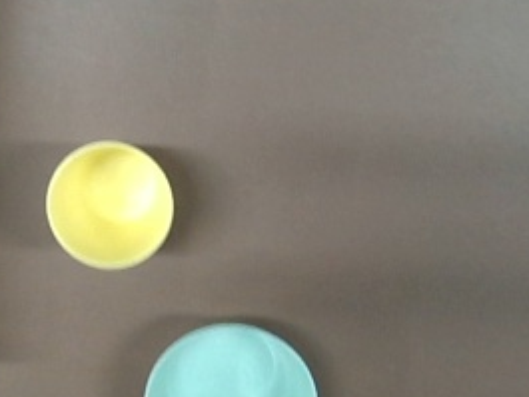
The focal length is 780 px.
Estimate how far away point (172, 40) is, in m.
0.529
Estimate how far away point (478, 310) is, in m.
0.566
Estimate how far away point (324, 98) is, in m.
0.535
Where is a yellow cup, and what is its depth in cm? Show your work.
Pixel: (110, 202)
Endpoints: (46, 205), (172, 205)
Size in the image = 172 - 46 = 126 px
Physical size ≈ 8.7 cm
Depth = focal length * physical size / size in the image = 780 * 8.7 / 126 = 53.9 cm
